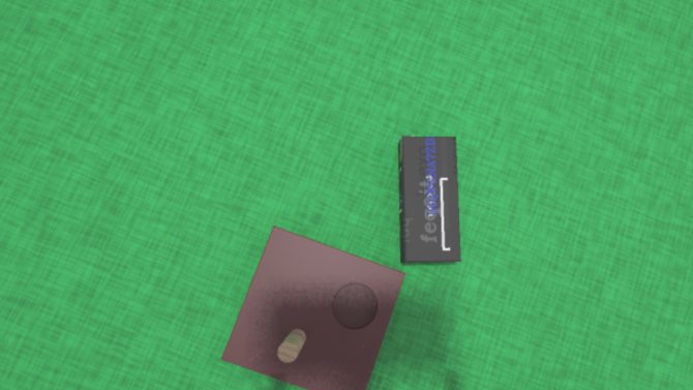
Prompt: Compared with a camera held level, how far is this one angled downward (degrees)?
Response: 80

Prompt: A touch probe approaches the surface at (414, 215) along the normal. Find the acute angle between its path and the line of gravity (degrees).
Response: 0

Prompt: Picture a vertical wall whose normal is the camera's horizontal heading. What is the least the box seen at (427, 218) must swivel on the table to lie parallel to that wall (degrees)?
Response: 90

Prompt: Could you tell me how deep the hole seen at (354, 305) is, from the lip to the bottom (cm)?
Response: 0.5

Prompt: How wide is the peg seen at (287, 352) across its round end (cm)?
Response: 0.8

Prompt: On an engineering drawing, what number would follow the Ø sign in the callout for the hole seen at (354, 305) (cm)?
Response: 2.2

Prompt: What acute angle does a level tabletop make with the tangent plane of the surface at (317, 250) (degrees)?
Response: 0

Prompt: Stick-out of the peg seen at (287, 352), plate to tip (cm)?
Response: 3.3

